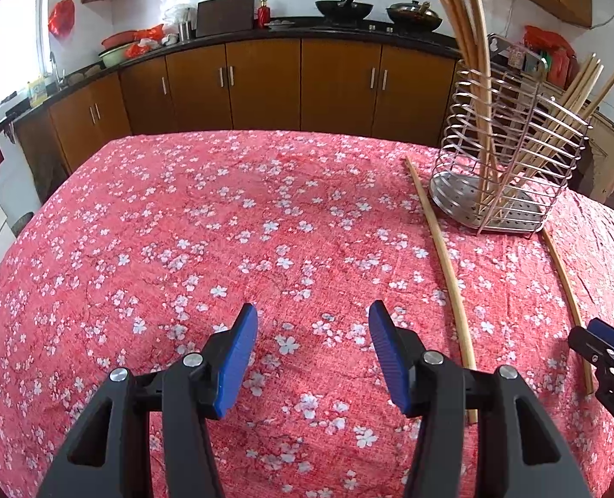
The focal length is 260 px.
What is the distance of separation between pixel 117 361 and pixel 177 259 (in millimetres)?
84

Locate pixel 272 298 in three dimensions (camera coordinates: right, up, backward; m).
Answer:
(-0.021, -0.029, -0.155)

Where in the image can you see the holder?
(508, 155)

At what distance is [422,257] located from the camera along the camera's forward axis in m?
0.177

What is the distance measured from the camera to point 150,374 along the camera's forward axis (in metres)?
0.071

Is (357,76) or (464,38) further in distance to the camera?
(357,76)

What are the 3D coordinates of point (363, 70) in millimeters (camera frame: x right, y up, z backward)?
(262, 833, -1017)

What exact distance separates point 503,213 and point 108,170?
0.454m

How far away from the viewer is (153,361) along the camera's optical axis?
0.122 m

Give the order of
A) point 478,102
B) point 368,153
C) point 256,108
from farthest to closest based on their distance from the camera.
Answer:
point 256,108
point 368,153
point 478,102

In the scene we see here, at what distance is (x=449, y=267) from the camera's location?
0.536ft

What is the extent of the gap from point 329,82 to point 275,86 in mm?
265

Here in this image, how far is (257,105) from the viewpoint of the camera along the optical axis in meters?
1.207

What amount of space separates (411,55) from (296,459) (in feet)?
4.518

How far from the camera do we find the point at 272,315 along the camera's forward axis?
14.7 centimetres

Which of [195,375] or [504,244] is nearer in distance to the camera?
[195,375]

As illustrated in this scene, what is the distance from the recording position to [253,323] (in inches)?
4.48

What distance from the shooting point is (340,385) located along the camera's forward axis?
0.119 meters
